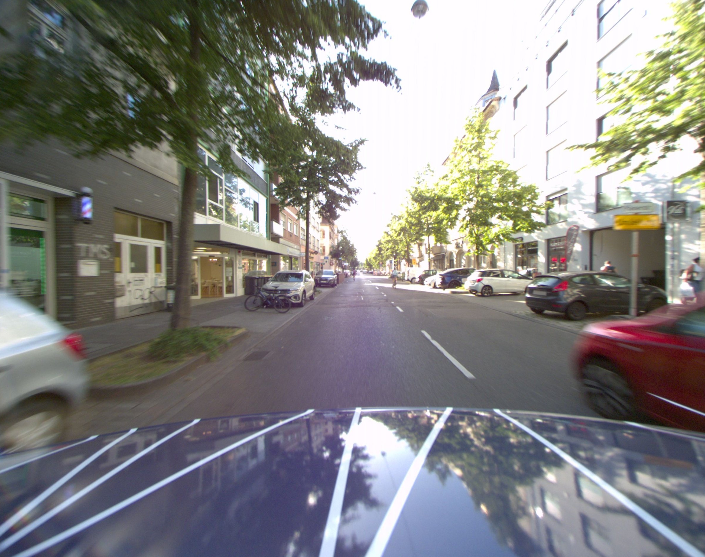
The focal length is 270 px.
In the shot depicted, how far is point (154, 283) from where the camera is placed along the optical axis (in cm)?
906

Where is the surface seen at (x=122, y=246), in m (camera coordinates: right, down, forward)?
(-6.64, -0.91, 7.91)

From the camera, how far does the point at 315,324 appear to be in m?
8.58

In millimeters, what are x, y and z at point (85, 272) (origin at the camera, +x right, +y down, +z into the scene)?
(-6372, -145, 6597)

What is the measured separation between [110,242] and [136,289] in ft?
5.61

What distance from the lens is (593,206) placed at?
14.0 m

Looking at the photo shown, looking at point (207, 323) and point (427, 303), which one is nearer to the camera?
point (207, 323)

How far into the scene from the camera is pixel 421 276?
86.4 feet

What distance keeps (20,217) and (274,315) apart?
640 centimetres

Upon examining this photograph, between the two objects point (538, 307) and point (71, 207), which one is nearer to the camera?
point (71, 207)

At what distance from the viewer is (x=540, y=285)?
8.66 metres

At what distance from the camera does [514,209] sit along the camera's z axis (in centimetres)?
1585

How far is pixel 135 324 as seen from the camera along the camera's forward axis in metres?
7.77

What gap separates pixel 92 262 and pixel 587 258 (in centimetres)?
2119

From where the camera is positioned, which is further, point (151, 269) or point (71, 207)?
point (151, 269)

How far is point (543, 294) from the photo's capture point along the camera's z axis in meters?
8.22

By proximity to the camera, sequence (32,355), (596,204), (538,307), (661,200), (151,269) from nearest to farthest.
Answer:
(32,355) < (538,307) < (151,269) < (661,200) < (596,204)

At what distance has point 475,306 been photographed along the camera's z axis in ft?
39.0

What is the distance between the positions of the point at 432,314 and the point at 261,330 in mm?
5848

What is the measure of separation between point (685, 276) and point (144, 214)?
18.4 meters

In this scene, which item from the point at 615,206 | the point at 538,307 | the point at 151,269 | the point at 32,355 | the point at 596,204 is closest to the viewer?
the point at 32,355

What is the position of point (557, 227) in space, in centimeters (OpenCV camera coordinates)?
(1297, -321, 1664)

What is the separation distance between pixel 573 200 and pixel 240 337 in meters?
18.9
